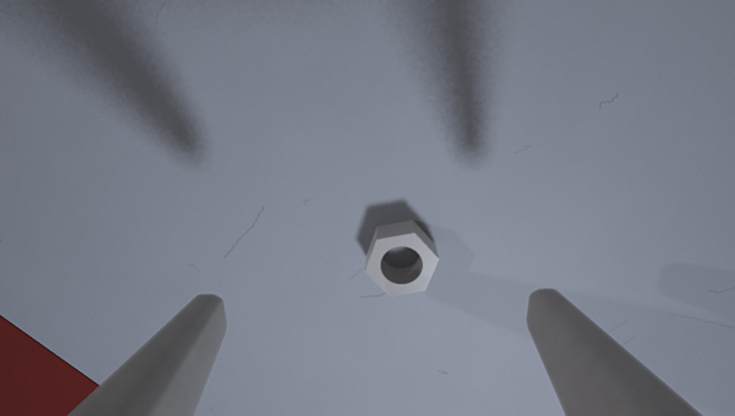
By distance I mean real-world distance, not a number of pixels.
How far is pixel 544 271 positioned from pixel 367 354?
0.065m

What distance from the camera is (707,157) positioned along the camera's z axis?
0.455ft

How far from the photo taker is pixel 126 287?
160 mm

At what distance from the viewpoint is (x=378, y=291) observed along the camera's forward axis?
0.516ft

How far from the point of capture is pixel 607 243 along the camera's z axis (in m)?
0.149

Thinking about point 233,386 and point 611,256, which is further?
point 233,386

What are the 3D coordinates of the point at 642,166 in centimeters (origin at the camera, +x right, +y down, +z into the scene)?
(8.0, -1.2, 14.0)

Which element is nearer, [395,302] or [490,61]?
[490,61]

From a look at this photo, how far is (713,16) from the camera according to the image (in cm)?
12.6

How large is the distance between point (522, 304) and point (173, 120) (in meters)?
0.122

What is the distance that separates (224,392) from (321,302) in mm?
52

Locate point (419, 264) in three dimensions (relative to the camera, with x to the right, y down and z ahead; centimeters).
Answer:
(1.6, 1.7, 14.8)

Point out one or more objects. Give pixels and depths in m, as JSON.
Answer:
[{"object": "nut", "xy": [404, 276], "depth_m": 0.149}]

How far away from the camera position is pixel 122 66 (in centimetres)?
13.5

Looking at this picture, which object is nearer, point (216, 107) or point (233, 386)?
point (216, 107)

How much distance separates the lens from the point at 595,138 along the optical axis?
138 millimetres

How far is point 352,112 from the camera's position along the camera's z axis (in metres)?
0.137

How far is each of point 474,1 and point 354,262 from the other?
0.083m
